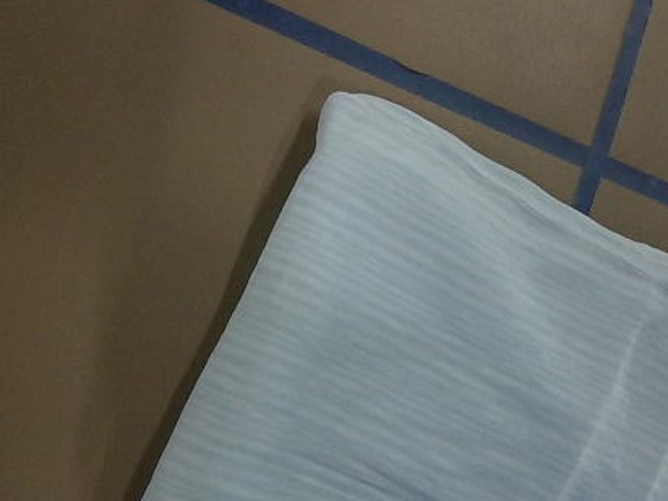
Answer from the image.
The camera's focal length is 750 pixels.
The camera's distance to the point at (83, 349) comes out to 27.9 centimetres.
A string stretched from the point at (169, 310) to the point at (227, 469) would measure 6.5 centimetres.
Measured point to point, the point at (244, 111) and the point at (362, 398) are 12.3 centimetres apart.
